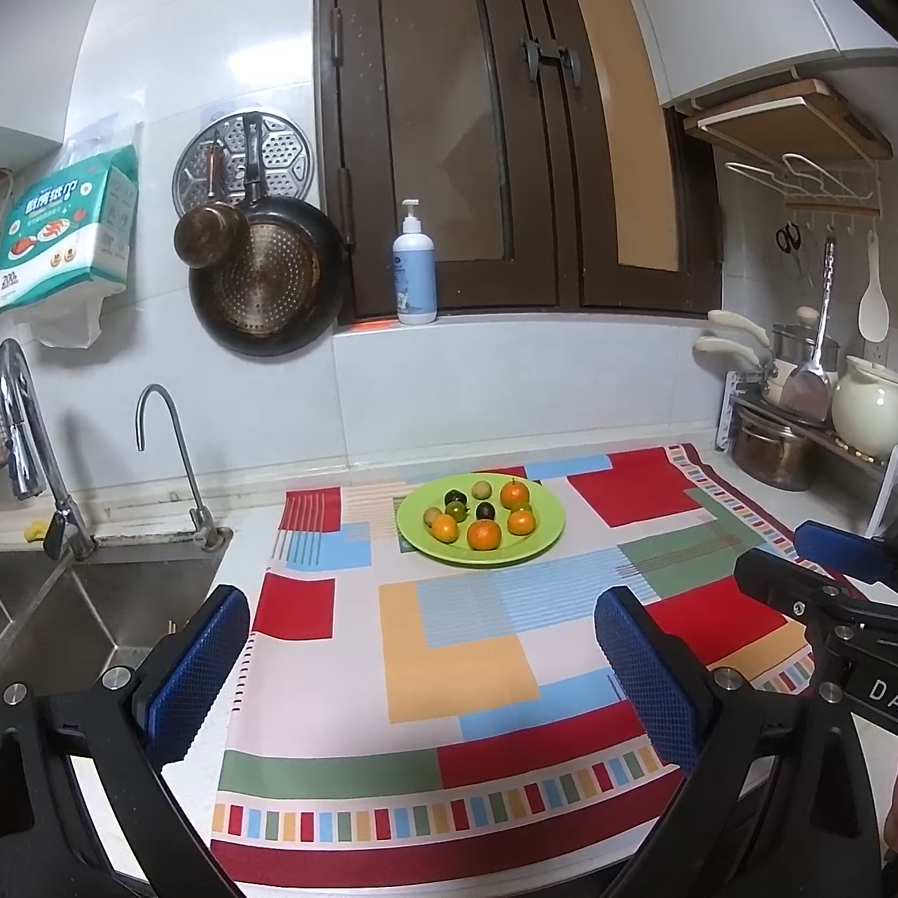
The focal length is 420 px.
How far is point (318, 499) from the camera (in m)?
0.622
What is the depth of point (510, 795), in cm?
22.9
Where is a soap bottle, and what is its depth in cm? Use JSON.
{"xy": [413, 251], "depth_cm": 53.4}
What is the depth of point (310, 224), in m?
0.464
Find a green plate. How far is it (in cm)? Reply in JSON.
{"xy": [513, 550], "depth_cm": 47.6}
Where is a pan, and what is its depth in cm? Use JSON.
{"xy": [279, 288], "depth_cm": 49.0}
